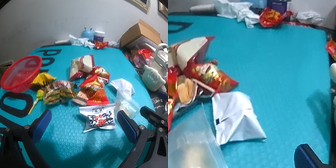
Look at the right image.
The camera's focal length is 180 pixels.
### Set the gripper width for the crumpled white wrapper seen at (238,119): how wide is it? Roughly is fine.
About 48 millimetres.

